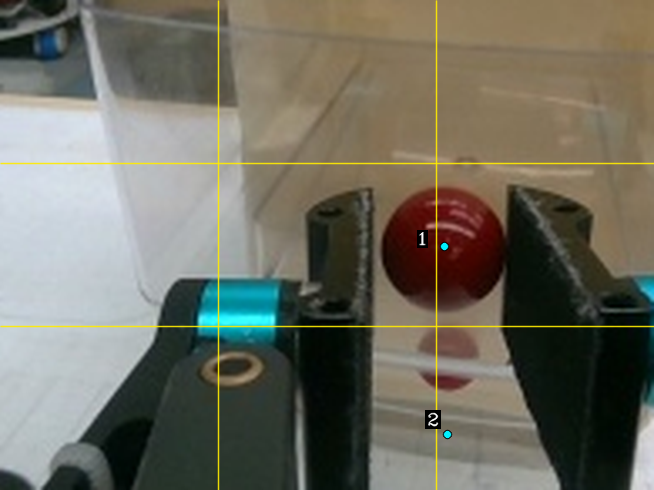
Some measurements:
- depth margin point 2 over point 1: 14 centimetres
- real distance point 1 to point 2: 16 centimetres
